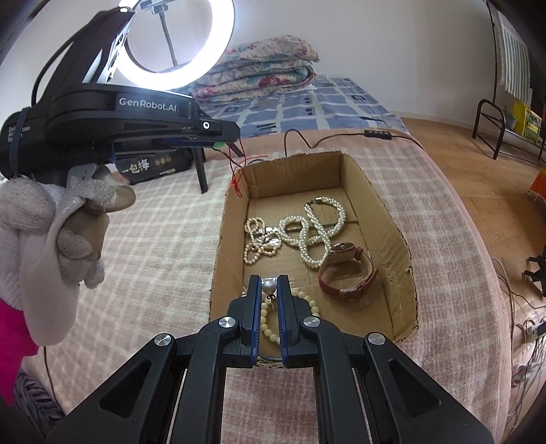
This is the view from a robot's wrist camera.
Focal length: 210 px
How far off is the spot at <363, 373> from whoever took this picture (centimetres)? ~5.7 cm.
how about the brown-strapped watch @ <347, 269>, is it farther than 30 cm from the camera No.
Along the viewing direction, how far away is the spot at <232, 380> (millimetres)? ~167 mm.
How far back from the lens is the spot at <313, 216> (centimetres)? ~27.2 cm.
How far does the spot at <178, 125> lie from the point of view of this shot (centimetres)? ~9.9 cm.
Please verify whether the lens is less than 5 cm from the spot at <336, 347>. No.
